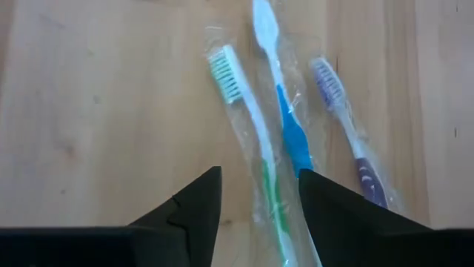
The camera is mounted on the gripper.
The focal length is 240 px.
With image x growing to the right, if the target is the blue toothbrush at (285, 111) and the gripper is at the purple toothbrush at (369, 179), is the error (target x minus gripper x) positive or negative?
negative
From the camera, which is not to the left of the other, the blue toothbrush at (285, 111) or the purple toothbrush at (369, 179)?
the purple toothbrush
